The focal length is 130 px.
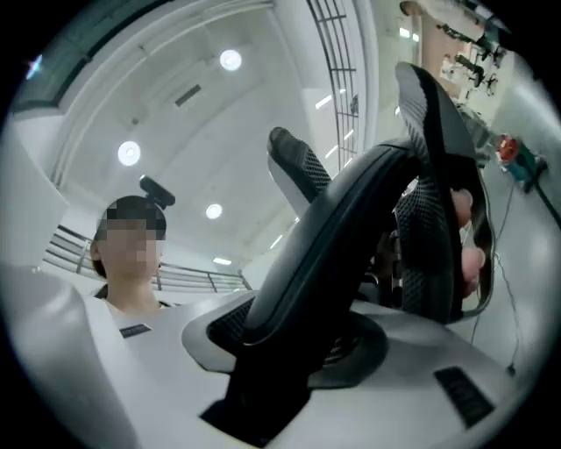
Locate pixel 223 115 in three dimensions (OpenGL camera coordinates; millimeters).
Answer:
(-1883, 3459, -3197)

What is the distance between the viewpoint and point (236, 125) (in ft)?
11.958

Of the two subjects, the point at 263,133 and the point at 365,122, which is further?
the point at 263,133

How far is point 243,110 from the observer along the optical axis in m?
3.437

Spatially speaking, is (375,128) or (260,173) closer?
(375,128)

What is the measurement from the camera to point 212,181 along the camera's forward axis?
13.883 feet

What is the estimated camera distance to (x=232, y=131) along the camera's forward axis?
3701 millimetres

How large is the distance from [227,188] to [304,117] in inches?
160.37

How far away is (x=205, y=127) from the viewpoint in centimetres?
312.3

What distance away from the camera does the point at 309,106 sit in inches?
144.23

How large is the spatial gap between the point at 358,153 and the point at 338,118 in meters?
1.267

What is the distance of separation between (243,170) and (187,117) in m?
2.627

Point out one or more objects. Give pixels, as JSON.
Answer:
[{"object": "handle", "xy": [324, 255]}]

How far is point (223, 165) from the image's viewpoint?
13.691ft

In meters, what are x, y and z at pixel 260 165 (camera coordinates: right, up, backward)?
(-0.926, 2.485, -5.075)

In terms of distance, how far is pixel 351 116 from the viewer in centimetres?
286.5

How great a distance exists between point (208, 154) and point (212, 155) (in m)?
0.149

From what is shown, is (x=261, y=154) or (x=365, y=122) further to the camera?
(x=261, y=154)
